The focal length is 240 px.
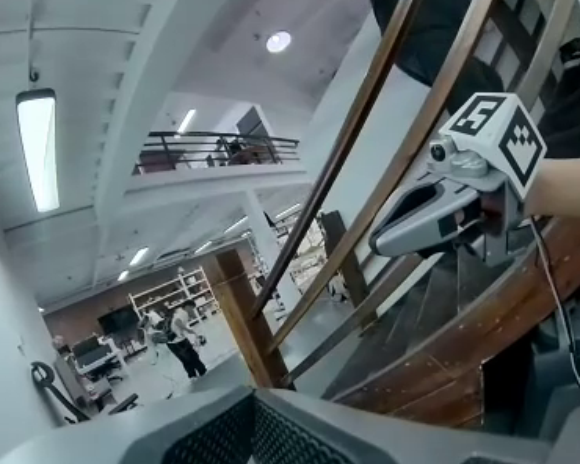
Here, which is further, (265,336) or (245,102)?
(245,102)

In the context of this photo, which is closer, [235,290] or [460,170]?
[460,170]

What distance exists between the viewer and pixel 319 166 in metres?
2.39

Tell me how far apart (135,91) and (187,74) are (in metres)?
3.93

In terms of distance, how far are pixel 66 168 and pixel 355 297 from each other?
117.41 inches

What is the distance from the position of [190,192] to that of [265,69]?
12.685ft

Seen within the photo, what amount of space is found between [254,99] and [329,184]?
6.17 metres

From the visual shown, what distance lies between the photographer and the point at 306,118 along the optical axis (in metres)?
7.30

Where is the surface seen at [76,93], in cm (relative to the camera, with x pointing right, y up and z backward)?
(-128.8, 96.6, -108.5)

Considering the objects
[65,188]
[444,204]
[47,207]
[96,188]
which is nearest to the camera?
[444,204]

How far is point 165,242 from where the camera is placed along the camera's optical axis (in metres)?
4.93

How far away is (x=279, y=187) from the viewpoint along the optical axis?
5.21 metres

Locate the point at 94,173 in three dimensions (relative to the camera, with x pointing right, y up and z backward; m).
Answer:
(-1.870, 0.667, -1.889)

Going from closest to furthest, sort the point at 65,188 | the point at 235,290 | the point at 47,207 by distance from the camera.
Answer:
the point at 235,290
the point at 47,207
the point at 65,188

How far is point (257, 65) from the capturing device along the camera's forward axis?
5.03 meters

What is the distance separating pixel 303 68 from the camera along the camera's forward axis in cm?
582.8

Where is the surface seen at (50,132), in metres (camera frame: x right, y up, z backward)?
(-1.180, 0.587, -0.847)

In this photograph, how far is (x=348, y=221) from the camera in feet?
7.79

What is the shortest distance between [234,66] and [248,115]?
5.304 ft

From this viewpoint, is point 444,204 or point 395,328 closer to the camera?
point 444,204

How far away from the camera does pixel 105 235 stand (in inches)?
116.84

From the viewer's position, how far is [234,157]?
501.4 cm

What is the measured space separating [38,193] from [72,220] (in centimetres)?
134.0
